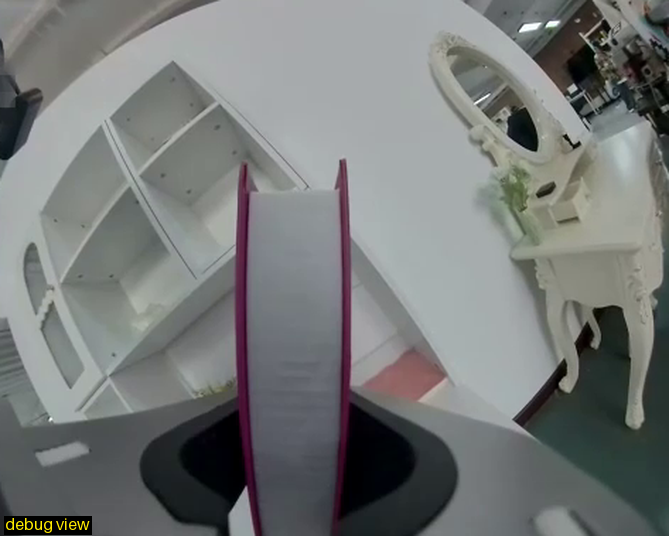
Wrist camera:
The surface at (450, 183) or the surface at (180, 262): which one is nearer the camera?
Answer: the surface at (180, 262)
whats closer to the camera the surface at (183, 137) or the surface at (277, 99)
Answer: the surface at (183, 137)
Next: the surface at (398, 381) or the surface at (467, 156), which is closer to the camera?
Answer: the surface at (398, 381)
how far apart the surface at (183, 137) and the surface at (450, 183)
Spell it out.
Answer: eighty-two centimetres
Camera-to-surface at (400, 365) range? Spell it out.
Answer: sixty centimetres
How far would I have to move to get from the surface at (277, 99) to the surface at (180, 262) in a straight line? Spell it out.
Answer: sixty-seven centimetres
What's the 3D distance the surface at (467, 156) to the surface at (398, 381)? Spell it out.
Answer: eighty-two centimetres
